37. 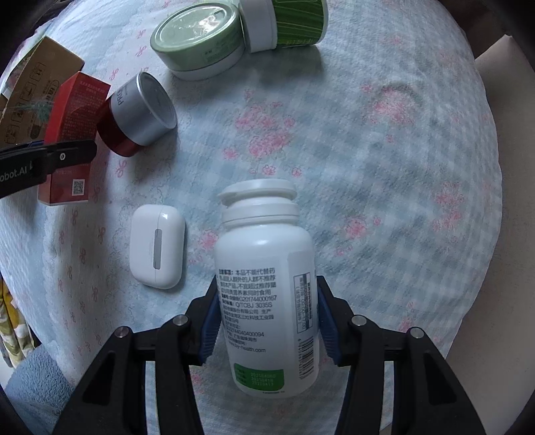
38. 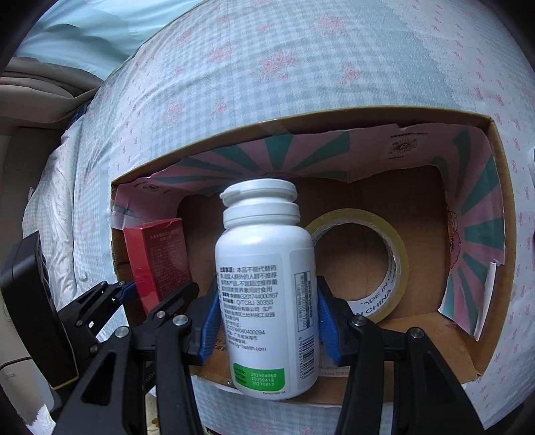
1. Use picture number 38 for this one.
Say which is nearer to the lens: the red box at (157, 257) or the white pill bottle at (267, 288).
That's the white pill bottle.
